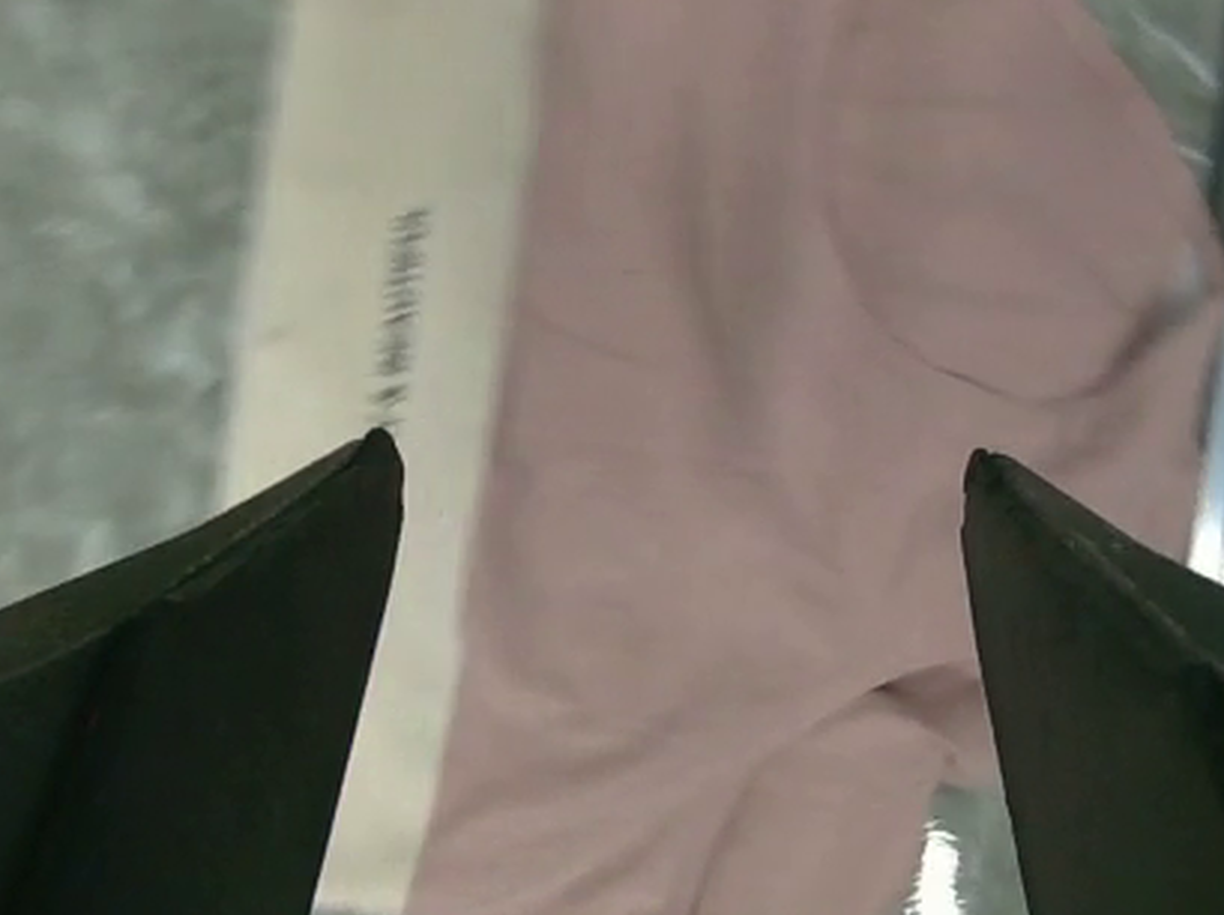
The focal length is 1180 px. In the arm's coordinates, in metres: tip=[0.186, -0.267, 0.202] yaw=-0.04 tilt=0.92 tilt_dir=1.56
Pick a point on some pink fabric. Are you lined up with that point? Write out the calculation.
Pink fabric: pixel (866, 228)
Going straight down, the gripper lands at: (733, 420)
Gap right in the image ≈ 0.038 m
Gap up in the image ≈ 0.056 m
Image right, in the arm's axes = (cos(yaw), sin(yaw)) = (cos(-0.04), sin(-0.04)) = (0.999, -0.040)
Image up, in the arm's axes = (-sin(yaw), cos(yaw)) = (0.040, 0.999)
Move = gap right * image right + gap up * image up = 0.038 * (0.999, -0.040) + 0.056 * (0.040, 0.999) = (0.040, 0.054) m
New position = tip + move = (0.186, -0.267) + (0.040, 0.054) = (0.226, -0.213) m
Length of the move = sqrt(0.040^2 + 0.054^2) = 0.067 m
Lined up (within 0.02 m)? 0.067 >= 0.02, so no
